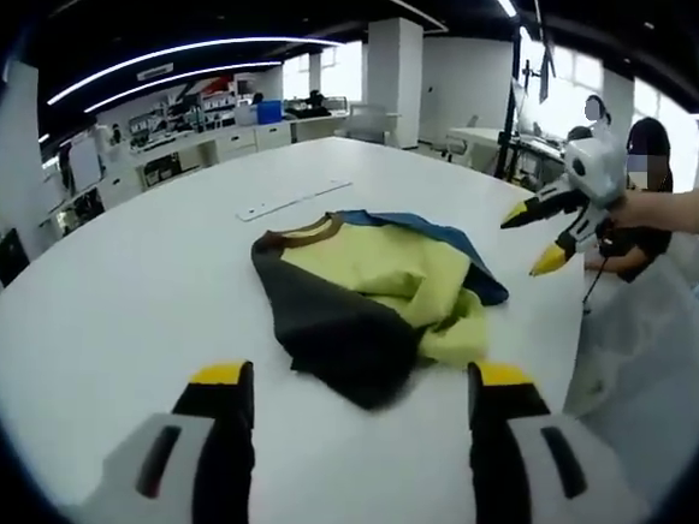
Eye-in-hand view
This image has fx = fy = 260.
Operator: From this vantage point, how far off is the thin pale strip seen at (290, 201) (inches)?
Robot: 20.9in.
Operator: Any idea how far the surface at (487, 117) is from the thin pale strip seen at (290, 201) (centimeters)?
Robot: 477.7cm.
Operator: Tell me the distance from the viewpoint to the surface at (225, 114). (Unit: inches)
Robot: 173.0in.
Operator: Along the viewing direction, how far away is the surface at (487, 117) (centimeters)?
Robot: 359.3cm.
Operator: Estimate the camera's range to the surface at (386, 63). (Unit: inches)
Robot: 130.9in.
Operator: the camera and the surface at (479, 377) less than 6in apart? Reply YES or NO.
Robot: YES.
